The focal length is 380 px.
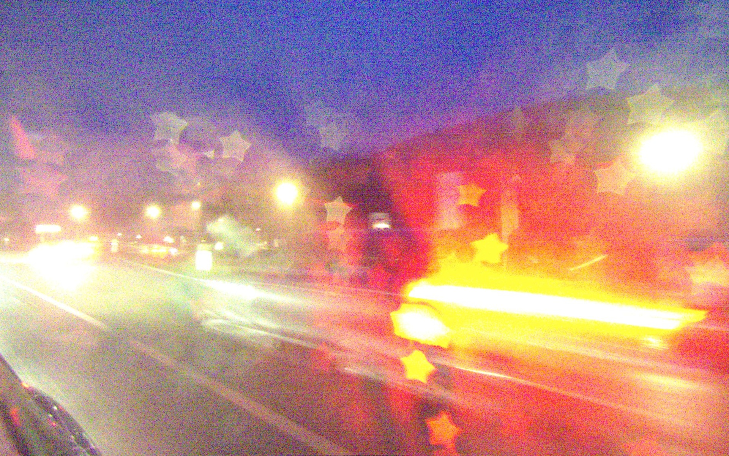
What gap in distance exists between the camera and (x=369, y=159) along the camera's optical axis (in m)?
60.5

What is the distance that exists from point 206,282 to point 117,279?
3.46m

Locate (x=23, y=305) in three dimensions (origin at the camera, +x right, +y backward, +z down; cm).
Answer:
(-758, -857, 173)

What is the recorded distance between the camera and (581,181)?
7087cm

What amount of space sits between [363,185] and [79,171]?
4378 centimetres

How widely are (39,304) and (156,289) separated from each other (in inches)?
105

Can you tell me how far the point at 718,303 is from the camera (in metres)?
1.95

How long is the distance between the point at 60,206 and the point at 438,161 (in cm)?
4646

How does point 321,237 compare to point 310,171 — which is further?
point 310,171

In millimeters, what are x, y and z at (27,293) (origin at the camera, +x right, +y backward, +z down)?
(-9077, -10361, 1771)

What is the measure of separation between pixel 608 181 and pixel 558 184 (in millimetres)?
8753

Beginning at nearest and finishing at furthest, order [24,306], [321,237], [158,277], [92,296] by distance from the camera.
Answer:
[24,306] → [92,296] → [158,277] → [321,237]

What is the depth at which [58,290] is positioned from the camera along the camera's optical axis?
437 inches

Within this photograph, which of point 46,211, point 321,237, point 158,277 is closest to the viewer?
point 158,277

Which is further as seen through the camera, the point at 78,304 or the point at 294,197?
the point at 294,197

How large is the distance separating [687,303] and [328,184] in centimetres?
4884

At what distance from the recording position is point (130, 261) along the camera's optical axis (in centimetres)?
2208

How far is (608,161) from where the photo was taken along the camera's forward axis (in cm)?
7174

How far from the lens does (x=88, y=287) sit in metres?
11.5

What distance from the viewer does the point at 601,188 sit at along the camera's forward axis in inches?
2893

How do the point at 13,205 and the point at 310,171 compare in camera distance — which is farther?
the point at 13,205

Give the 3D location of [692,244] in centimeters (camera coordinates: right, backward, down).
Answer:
(4101, -4656, 214)

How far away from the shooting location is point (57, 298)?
941 cm
